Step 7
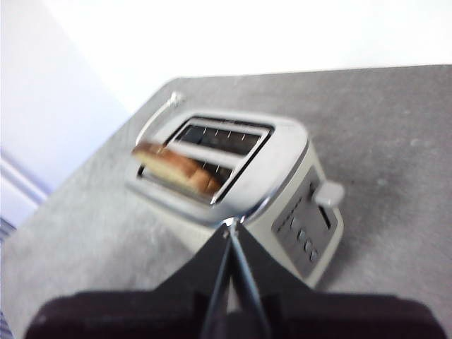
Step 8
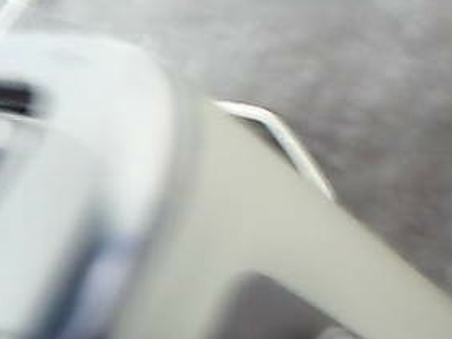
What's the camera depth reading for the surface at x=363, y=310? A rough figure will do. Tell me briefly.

Depth: 162 mm.

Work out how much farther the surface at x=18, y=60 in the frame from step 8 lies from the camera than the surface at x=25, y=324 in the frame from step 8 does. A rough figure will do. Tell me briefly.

Roughly 66 mm.

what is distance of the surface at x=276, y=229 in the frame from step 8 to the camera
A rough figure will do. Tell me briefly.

Maybe 148 mm.

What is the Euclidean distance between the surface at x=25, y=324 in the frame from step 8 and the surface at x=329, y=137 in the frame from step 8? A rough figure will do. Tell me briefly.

274 mm or so.

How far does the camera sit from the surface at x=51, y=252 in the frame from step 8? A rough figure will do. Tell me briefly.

About 132 mm.

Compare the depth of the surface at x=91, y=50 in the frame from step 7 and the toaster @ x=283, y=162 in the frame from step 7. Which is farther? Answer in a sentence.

The surface at x=91, y=50 in the frame from step 7 is more distant.

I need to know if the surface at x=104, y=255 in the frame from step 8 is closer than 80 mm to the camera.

nope

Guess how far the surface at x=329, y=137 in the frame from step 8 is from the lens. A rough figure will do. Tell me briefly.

Approximately 382 mm.

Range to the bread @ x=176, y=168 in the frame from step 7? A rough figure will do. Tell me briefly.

Somewhere near 340 mm.

